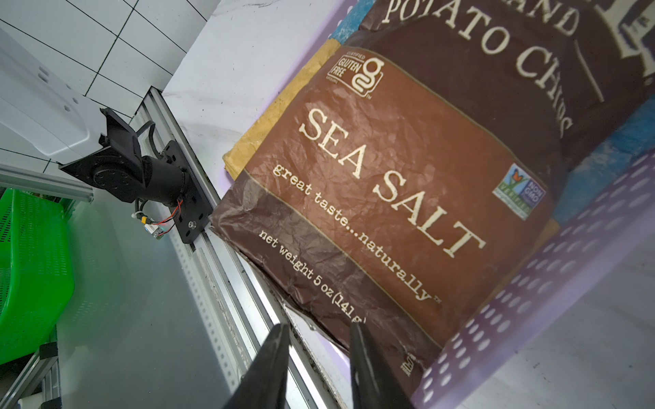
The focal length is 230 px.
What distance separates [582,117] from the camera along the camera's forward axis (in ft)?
0.395

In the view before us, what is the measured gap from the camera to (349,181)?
0.134m

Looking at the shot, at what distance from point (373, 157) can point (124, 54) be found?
0.632 metres

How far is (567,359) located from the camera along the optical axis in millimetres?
162

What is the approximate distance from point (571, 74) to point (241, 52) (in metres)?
0.447

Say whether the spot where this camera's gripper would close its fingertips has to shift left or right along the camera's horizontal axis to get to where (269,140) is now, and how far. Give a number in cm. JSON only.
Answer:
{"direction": "left", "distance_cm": 3.3}

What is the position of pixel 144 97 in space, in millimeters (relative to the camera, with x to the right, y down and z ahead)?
(-424, -243, 557)

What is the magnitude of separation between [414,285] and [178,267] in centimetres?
37.2

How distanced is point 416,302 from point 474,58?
0.125m

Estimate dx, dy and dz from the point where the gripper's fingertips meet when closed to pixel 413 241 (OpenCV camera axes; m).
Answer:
(0.053, -0.032, 0.032)

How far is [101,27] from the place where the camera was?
1.459 ft

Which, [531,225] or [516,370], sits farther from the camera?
[516,370]

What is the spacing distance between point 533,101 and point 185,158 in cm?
46.2

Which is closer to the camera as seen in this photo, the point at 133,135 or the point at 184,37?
the point at 133,135

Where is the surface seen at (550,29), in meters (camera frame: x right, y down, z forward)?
(0.109, -0.077, 0.108)

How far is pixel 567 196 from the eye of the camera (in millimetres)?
137

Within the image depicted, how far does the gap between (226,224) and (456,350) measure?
0.560ft

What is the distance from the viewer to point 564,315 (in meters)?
0.167

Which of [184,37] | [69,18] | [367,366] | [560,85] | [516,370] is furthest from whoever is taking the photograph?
[184,37]

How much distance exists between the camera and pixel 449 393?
122 millimetres

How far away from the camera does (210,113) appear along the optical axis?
420 millimetres

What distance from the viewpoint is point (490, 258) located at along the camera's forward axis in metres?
0.124

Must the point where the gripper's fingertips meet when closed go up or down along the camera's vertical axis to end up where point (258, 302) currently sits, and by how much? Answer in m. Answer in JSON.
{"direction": "down", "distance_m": 0.067}

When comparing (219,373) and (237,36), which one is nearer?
(219,373)

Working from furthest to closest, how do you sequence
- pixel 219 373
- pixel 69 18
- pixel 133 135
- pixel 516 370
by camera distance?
pixel 69 18
pixel 133 135
pixel 219 373
pixel 516 370

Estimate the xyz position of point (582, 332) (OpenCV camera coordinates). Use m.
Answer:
(0.186, 0.084, 0.161)

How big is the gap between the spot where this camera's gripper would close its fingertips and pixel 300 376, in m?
0.197
